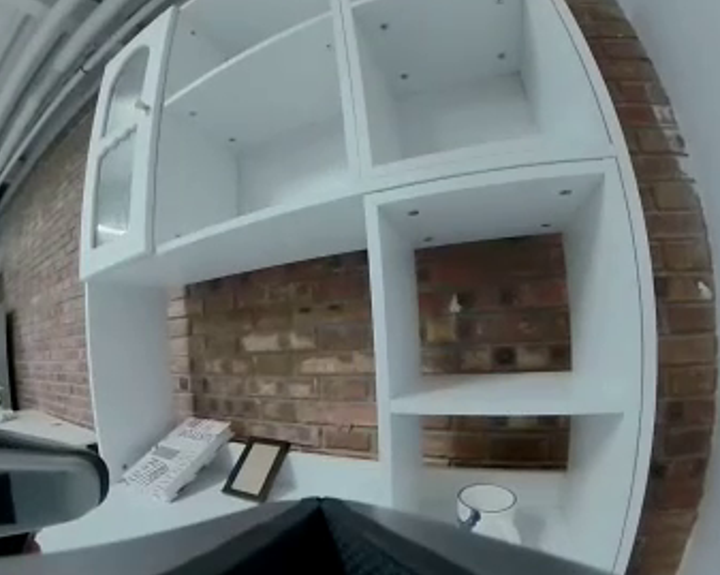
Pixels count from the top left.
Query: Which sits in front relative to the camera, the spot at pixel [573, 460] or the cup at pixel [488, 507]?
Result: the cup at pixel [488, 507]
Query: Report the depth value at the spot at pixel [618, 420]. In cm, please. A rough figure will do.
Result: 29 cm
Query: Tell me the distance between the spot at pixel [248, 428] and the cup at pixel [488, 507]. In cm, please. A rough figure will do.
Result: 65 cm
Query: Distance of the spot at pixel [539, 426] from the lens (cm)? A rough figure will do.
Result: 56 cm
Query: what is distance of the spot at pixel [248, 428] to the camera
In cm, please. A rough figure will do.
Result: 79 cm
